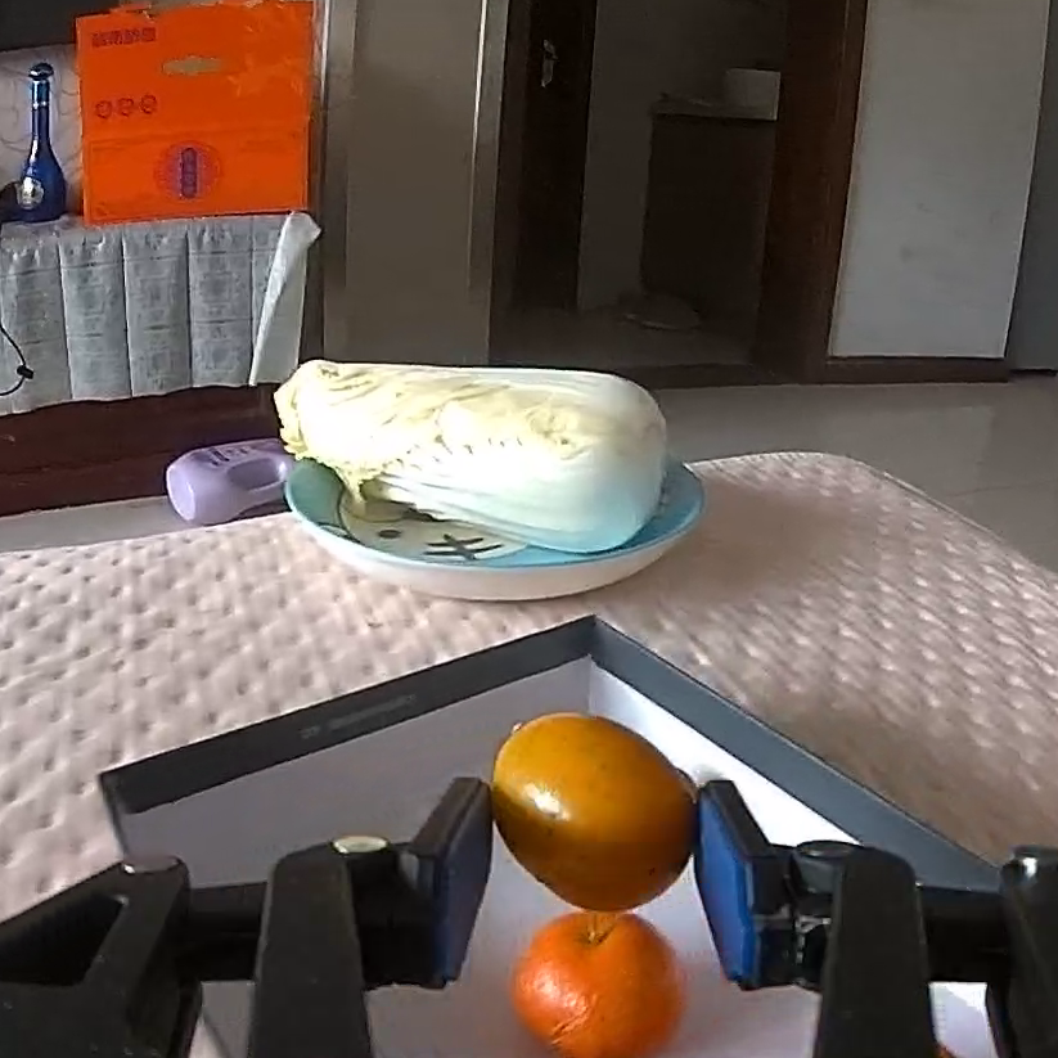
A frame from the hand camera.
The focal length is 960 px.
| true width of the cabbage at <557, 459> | 7cm |
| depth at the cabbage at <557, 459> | 42cm |
